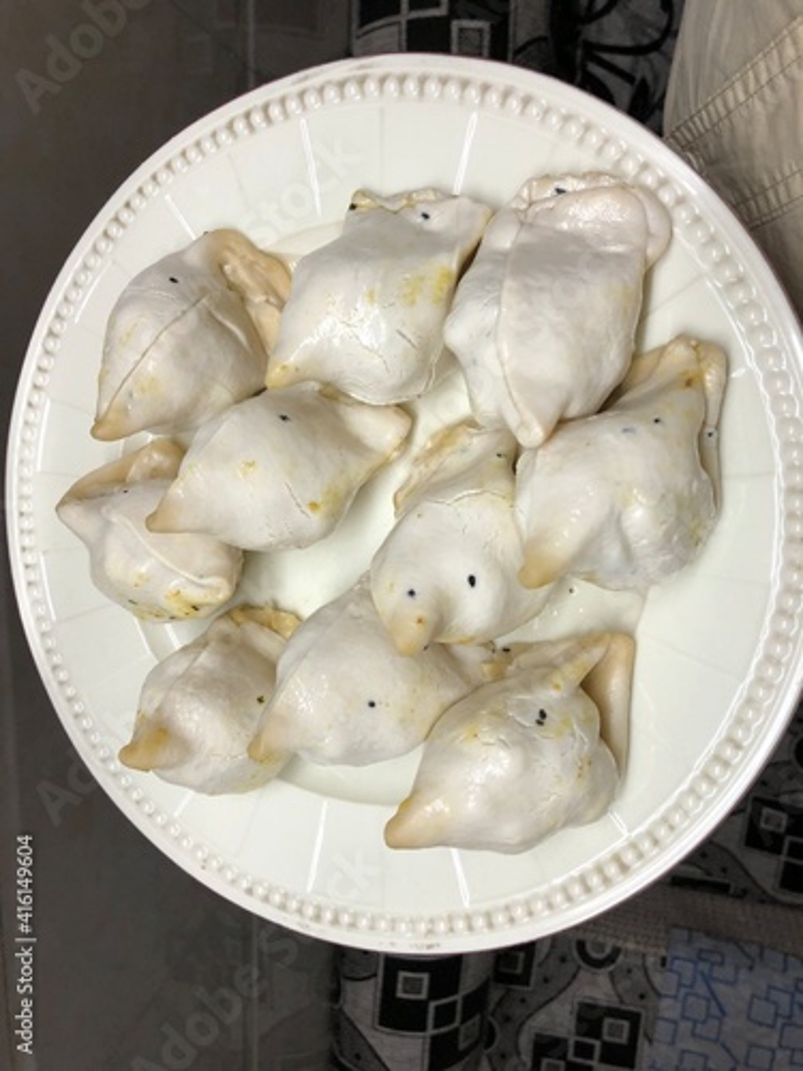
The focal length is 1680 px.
### If I'm looking through this camera, how far away is the pile of dumplings?
Estimated at 53.0 cm.

### What is the distance between the pile of dumplings seen at [463, 495] and the white dumpling seen at [555, 300], measured point to point?
Estimated: 6.8 cm.

### The white dumpling seen at [555, 300] is how far from the camera?
Depth: 50.7 cm.

### Could you estimate how far the point at [615, 148] is from the camera?
51.9 cm from the camera.

### Q: distance between the point at [615, 148] and the point at [313, 789]?
Looks like 24.4 cm.

### From the point at [748, 198], how far is the point at [504, 159]?
8.3 cm or so.

### Please tell me the depth of the point at [748, 198] as seen from the camera.
It's roughly 55.3 cm from the lens.

### i need the depth for the point at [504, 159]
Roughly 53.8 cm from the viewpoint.

